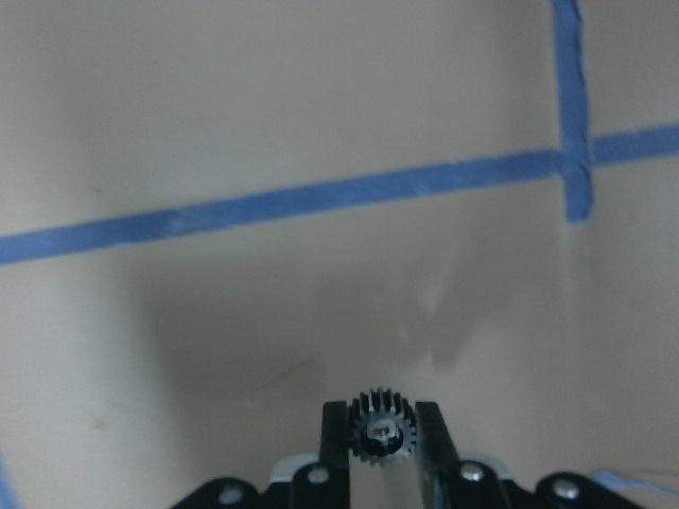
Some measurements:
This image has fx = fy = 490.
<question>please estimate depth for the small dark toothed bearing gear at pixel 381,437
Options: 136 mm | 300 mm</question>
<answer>136 mm</answer>
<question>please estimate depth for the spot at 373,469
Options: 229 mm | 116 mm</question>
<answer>116 mm</answer>
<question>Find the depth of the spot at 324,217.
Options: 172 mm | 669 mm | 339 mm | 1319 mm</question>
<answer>172 mm</answer>
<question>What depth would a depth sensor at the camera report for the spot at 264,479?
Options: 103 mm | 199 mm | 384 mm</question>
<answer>199 mm</answer>
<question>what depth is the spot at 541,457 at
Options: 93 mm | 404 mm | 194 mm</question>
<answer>194 mm</answer>
